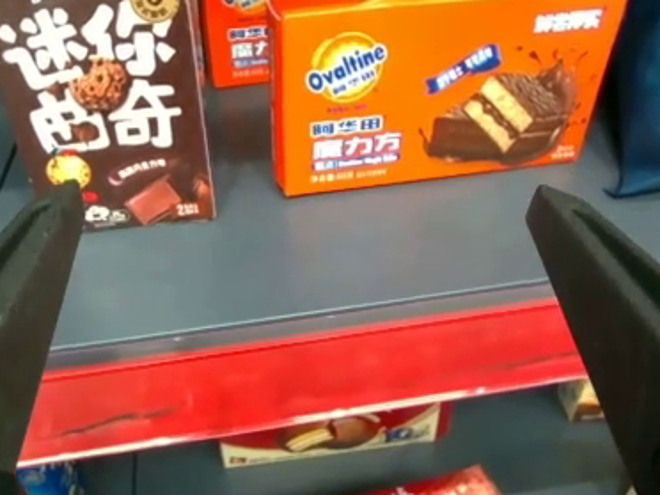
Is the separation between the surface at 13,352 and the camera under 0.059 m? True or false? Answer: false
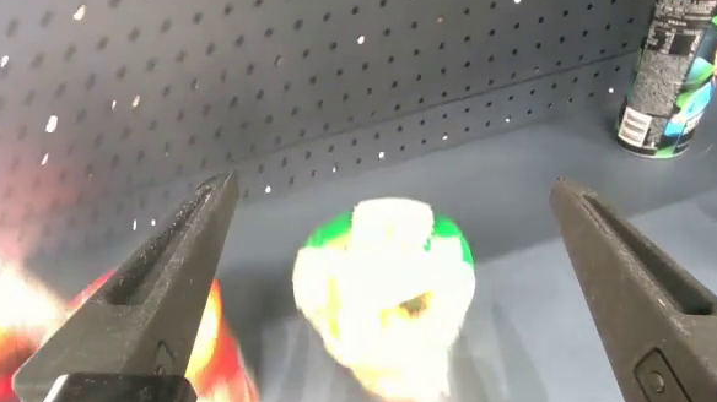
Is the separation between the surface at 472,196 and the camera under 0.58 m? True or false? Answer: true
